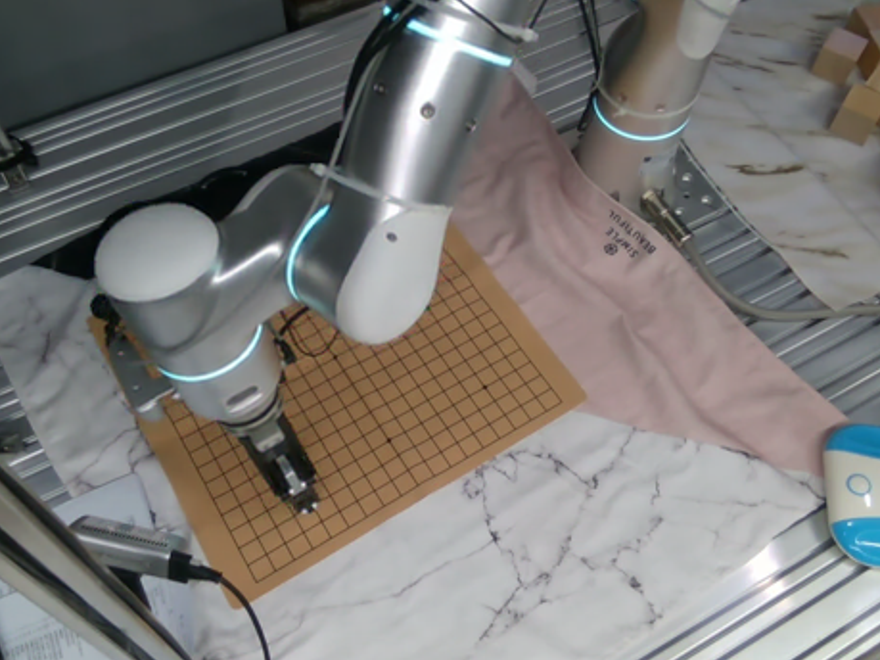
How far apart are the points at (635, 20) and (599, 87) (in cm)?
11.9
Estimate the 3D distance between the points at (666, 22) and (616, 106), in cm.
14.4
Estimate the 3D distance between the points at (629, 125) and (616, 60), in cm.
8.7
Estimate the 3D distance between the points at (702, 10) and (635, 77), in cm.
13.0
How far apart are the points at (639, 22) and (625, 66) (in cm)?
5.9
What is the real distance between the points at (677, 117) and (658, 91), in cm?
6.7
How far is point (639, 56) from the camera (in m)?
1.01
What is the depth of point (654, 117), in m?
1.07
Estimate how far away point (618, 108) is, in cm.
108.2
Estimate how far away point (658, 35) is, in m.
0.97
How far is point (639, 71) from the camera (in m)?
1.02
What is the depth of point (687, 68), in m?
1.01
